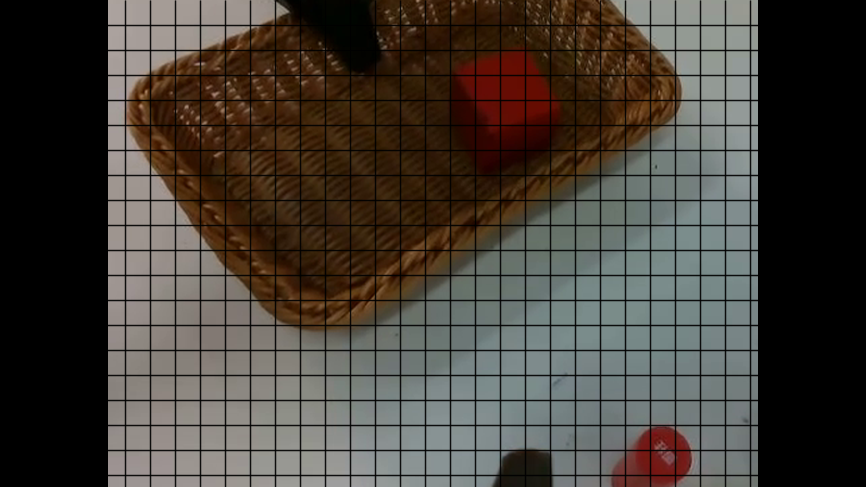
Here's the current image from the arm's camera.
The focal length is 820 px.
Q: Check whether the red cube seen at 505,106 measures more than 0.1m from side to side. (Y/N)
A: N
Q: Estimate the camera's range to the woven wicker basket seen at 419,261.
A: about 0.437m
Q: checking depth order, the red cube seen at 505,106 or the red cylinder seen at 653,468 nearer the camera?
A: the red cylinder
